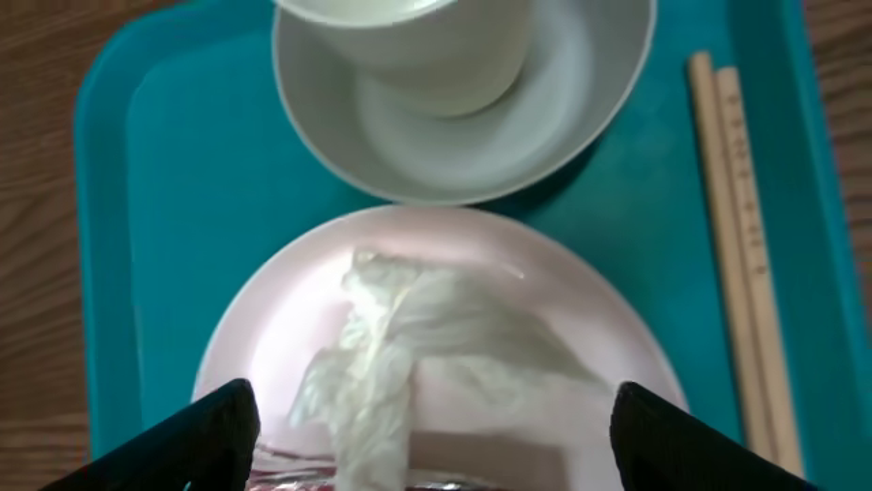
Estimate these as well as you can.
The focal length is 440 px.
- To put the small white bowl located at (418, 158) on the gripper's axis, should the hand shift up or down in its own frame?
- To aim directly at the small white bowl located at (418, 158), the end effector must shift, in its own frame, up.
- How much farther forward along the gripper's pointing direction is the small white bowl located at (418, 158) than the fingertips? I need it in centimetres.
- The small white bowl located at (418, 158) is 11 centimetres ahead.
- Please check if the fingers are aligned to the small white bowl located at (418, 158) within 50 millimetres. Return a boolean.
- true
